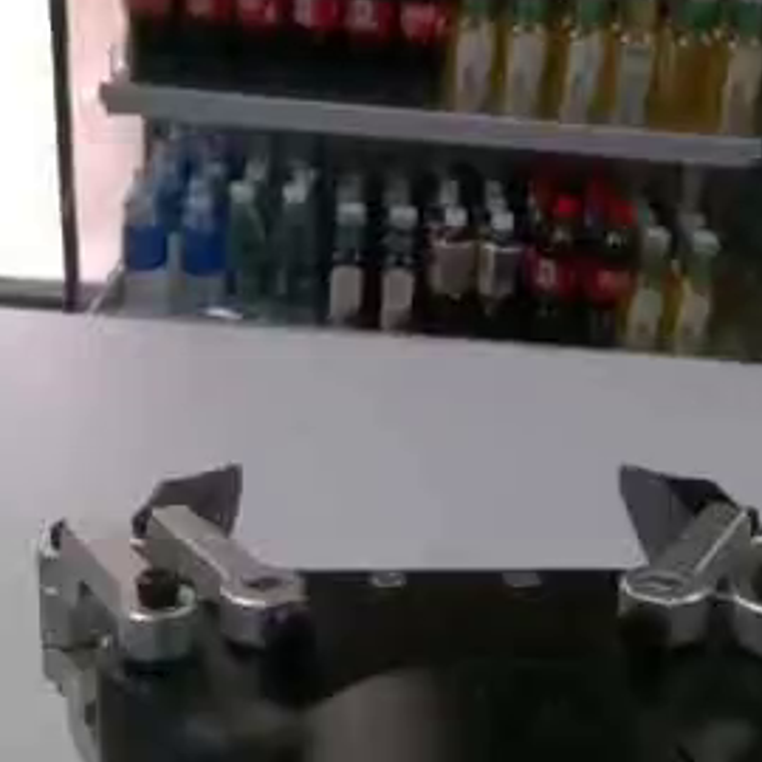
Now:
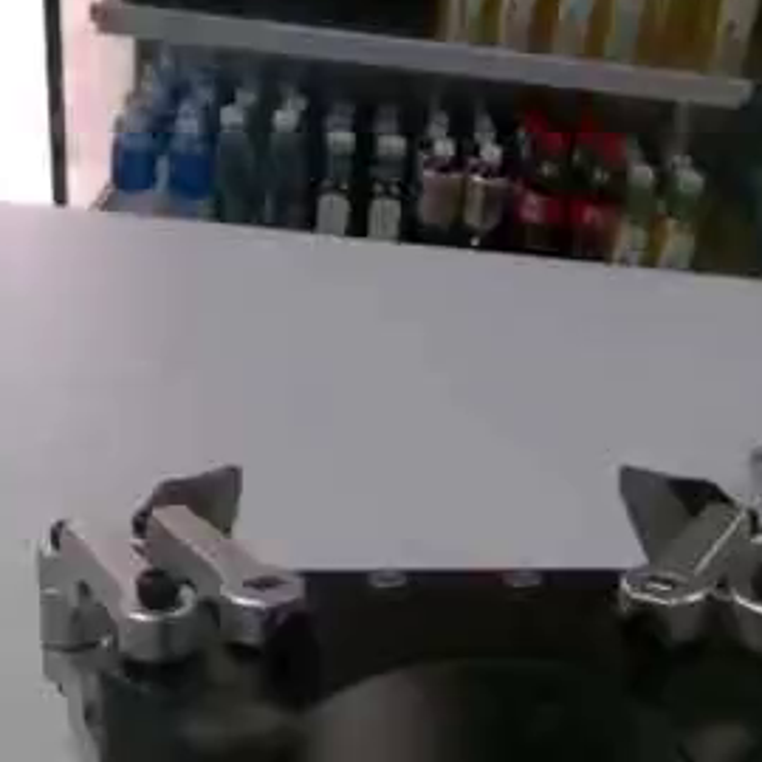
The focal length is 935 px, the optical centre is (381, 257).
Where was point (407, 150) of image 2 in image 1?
[418, 220]
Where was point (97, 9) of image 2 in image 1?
[106, 90]
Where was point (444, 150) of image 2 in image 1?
[455, 220]
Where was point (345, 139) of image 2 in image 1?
[356, 211]
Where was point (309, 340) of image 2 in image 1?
[328, 447]
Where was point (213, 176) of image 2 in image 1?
[223, 252]
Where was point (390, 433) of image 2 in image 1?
[416, 549]
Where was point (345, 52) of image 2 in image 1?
[353, 125]
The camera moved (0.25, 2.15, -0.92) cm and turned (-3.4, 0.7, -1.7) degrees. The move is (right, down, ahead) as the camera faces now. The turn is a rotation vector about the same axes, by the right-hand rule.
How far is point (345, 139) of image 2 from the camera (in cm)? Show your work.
Match in image 1: (356, 211)
Lens distortion: small
Without the rotation = (356, 211) rotated by (3.4, -0.7, 1.7) degrees = (347, 154)
Parallax in y = 154 - 139 = 15 px
Pixels from centre = 154 - 257 = -103 px
Depth = (focal length * move down - pixels from centre * move ahead) / parallax = (935 * 2.15 - (-103) * (-0.92)) / 15 = (2010.25 - 94.76) / 15 = 1915.49 / 15 = 127.7 cm
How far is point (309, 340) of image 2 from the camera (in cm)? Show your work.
Match in image 1: (328, 447)
Lens distortion: small
Without the rotation = (328, 447) rotated by (3.4, -0.7, 1.7) degrees = (312, 388)
Parallax in y = 388 - 340 = 48 px
Pixels from centre = 388 - 257 = 131 px
Depth = (focal length * move down - pixels from centre * move ahead) / parallax = (935 * 2.15 - 131 * (-0.92)) / 48 = (2010.25 - (-120.52)) / 48 = 2130.77 / 48 = 44.4 cm
